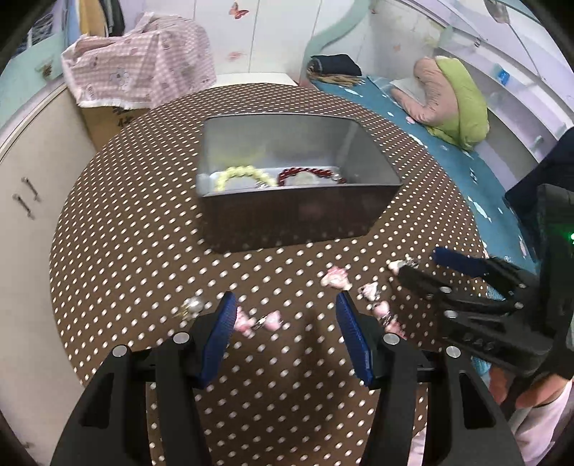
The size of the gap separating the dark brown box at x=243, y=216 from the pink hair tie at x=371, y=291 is 45 mm.
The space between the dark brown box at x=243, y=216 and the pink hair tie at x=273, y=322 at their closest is 52 mm.
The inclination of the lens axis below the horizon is 56°.
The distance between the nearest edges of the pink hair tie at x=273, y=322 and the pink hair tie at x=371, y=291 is 67 mm.
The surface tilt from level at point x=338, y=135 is 89°.
